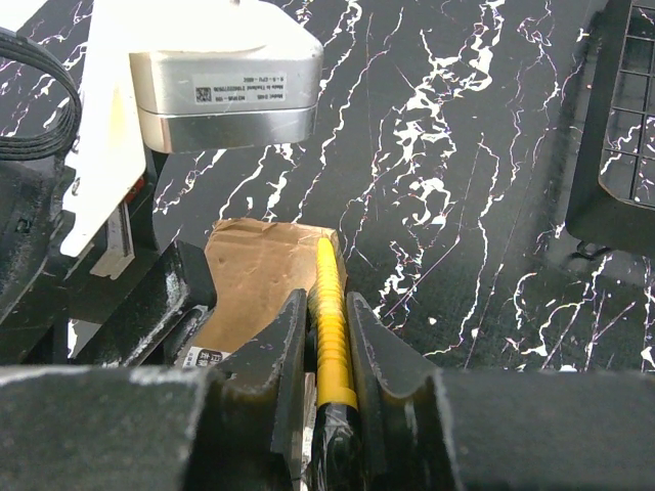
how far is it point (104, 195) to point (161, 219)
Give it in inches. approx 9.7 inches
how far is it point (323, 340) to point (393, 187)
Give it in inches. approx 8.3 inches
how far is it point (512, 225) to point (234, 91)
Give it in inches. approx 9.3 inches
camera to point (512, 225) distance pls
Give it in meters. Looks like 0.278 meters.
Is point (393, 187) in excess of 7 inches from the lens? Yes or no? Yes.
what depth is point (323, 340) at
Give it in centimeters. Approximately 11.4 centimeters.
